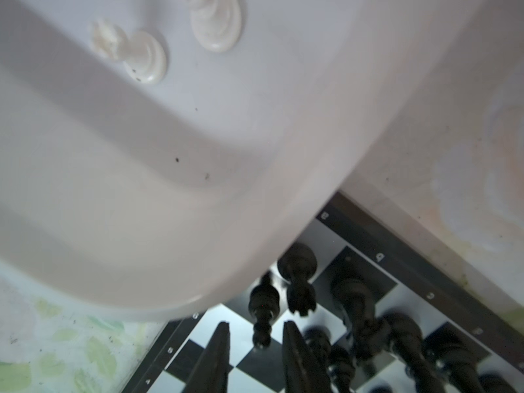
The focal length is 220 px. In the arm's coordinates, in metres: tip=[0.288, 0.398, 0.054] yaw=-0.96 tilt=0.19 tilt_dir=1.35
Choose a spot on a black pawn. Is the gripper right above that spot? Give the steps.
Black pawn: at (265, 295)
Where the gripper would land: (256, 316)
Offset right in the image ≈ 0.004 m
Offset up in the image ≈ 0.004 m
Image right, in the arm's axes = (cos(yaw), sin(yaw)) = (cos(-0.96), sin(-0.96)) = (0.574, -0.819)
Image up, in the arm's axes = (-sin(yaw), cos(yaw)) = (0.819, 0.574)
Move = offset right * image right + offset up * image up = 0.004 * (0.574, -0.819) + 0.004 * (0.819, 0.574) = (0.006, -0.001) m
Goal = tip + move = (0.288, 0.398) + (0.006, -0.001) = (0.294, 0.397) m
Distance to move = sqrt(0.006^2 + (-0.001)^2) = 0.006 m
Lined up (within 0.02 m)? 0.006 < 0.02, so yes
